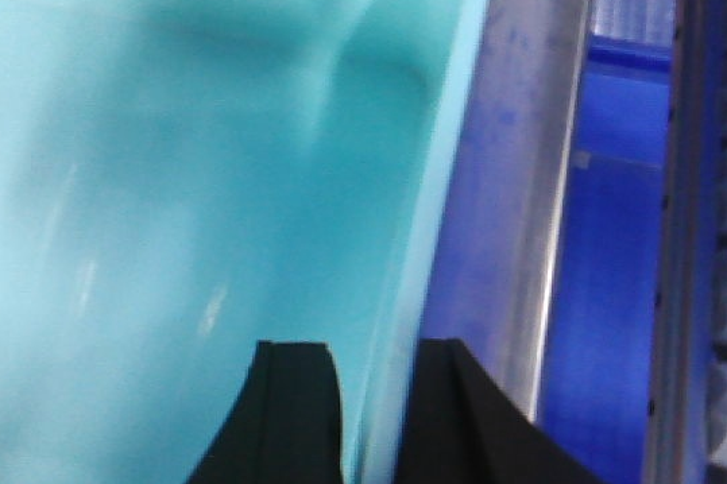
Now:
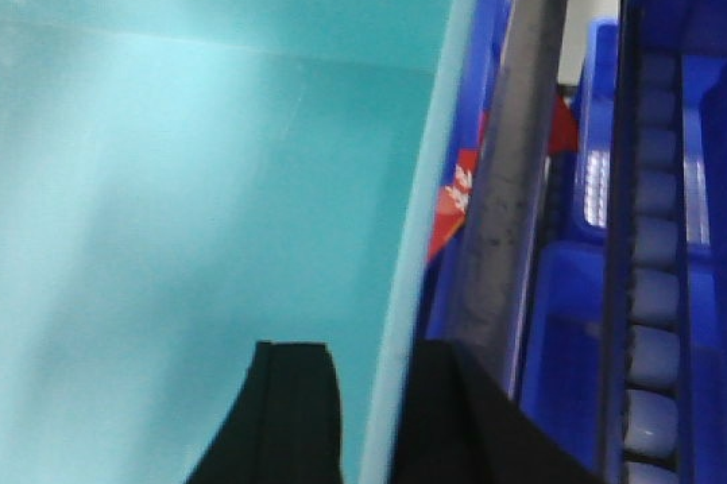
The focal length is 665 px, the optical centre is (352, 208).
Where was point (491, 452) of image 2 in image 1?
on the gripper
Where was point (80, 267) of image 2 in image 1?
out of view
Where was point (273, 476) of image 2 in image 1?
on the gripper
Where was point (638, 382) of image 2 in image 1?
[725, 343]
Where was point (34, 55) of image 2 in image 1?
out of view
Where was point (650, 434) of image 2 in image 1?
out of view
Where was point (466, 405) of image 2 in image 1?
on the gripper
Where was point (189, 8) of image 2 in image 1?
out of view
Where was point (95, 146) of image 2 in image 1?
out of view
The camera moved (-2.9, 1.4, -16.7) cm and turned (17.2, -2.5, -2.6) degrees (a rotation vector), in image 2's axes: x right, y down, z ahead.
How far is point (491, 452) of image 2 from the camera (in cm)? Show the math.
Same point in image 1: it moves with the camera, so can't triangulate
Depth ≈ 8.1 cm
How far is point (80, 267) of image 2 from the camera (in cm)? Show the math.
Same point in image 1: out of view, so can't triangulate
Depth ≈ 21.9 cm
